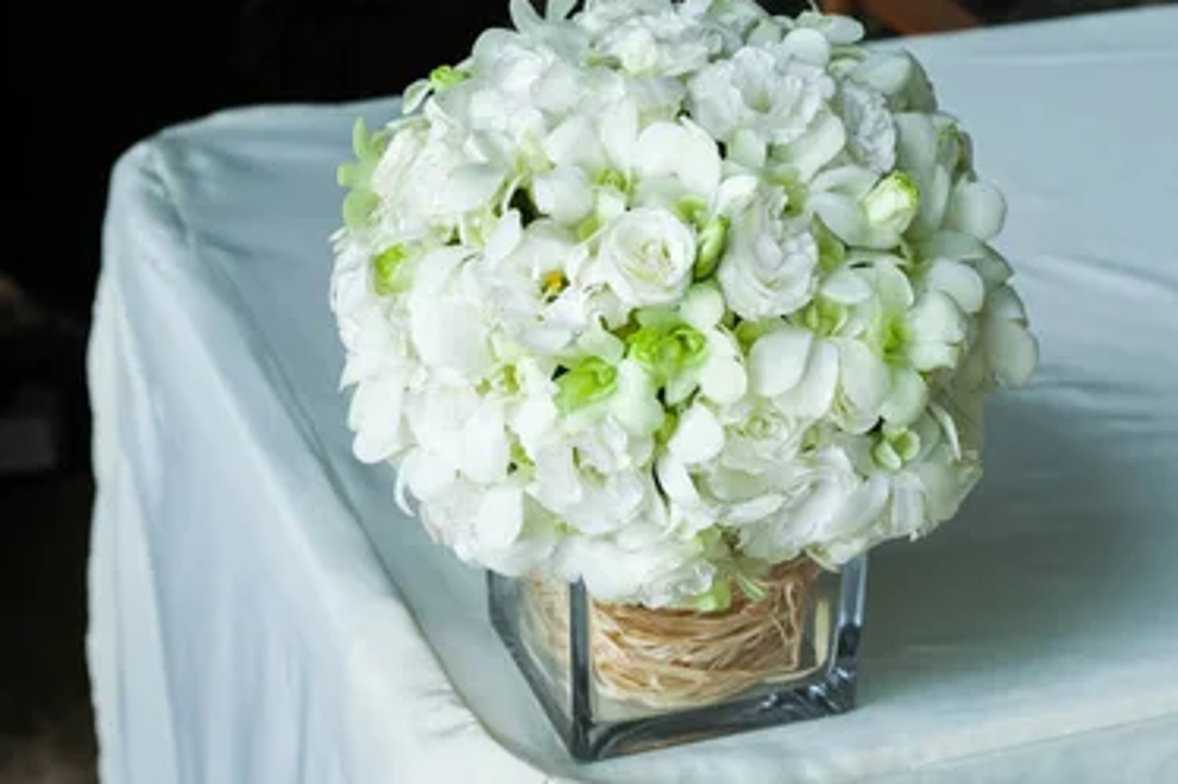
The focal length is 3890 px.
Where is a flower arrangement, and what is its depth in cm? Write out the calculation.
Location: (672, 294)
Edges: (332, 281), (1025, 313)
Apparent size = sqrt((1025 - 332)^2 + (313 - 281)^2) = 694 px
True size: about 31.7 cm
Distance from the camera = focal length * true size / apparent size = 3890 * 31.7 / 694 = 177.7 cm
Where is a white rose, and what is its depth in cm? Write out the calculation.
Location: (760, 96)
Edges: (694, 102), (833, 89)
Apparent size = sqrt((833 - 694)^2 + (102 - 89)^2) = 140 px
True size: about 6.4 cm
Distance from the camera = focal length * true size / apparent size = 3890 * 6.4 / 140 = 177.8 cm
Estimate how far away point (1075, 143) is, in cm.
252.7
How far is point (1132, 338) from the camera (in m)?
2.255
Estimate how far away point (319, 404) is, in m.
2.144
